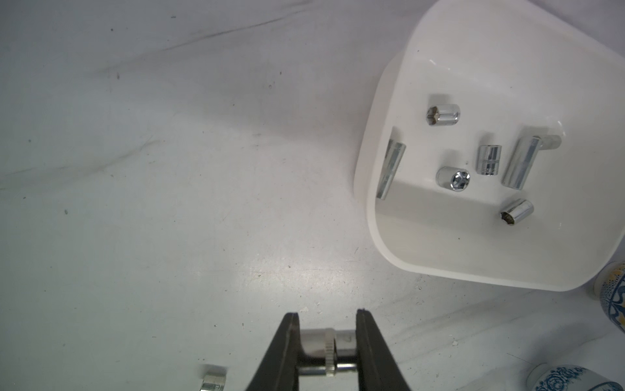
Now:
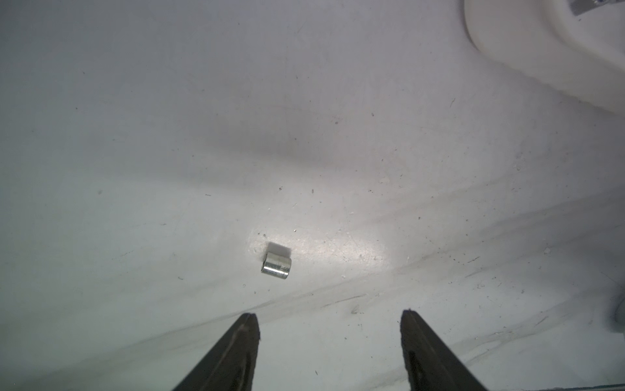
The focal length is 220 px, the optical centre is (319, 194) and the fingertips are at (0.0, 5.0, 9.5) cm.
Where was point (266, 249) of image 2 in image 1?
[206, 370]
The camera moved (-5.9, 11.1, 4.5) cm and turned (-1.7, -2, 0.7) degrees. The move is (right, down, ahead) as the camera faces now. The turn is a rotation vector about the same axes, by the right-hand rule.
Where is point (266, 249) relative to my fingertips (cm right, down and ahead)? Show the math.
In image 1: (206, 370)
Lens distortion: small, but non-square pixels can throw off triangulation
Depth by eye ≈ 17.4 cm
Right of the camera ≈ -4.2 cm
Down from the camera ≈ 4.1 cm
From the fingertips = (right, down, depth) − fingertips = (-4.2, 4.1, 17.4) − (0.0, 5.0, 9.5) = (-4.2, -0.9, 7.9) cm
If I closed now, would that point be between the fingertips? no
